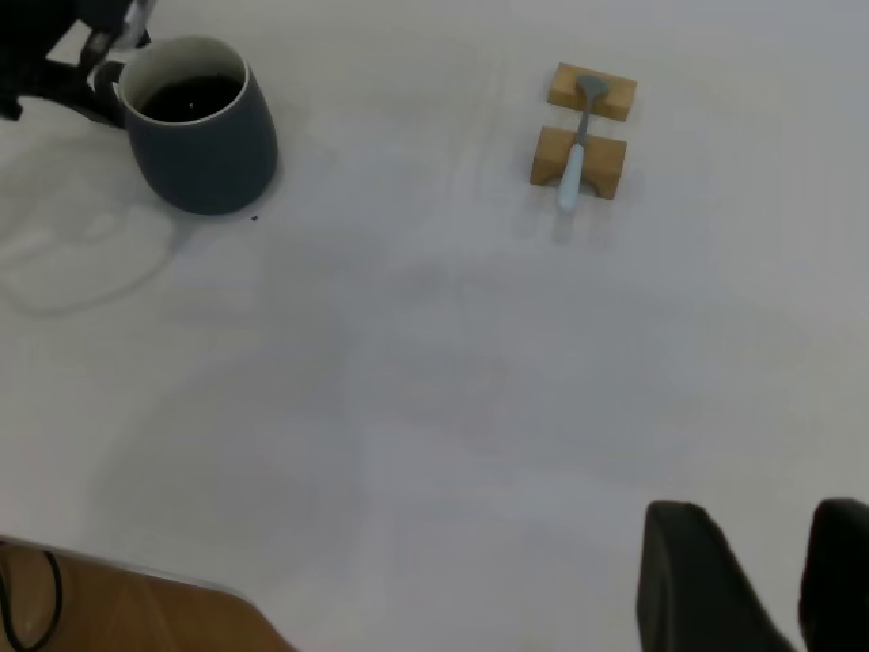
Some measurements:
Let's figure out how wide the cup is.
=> Looks like 8.8 centimetres.
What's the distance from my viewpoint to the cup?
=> 51.9 centimetres.
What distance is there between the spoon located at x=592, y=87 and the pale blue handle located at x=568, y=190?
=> I'd say 11.1 centimetres.
